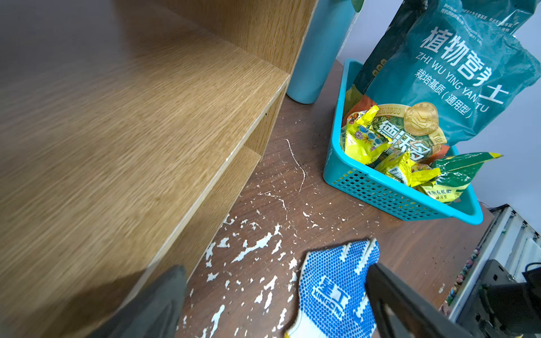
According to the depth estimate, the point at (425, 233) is 15 inches from the camera.
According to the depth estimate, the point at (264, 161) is 14 inches from the camera.
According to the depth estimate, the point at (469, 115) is 11 inches from the camera.
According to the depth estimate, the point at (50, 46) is 6 inches from the camera.
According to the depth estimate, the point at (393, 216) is 15 inches from the camera.
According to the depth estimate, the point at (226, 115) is 6 inches from the camera.
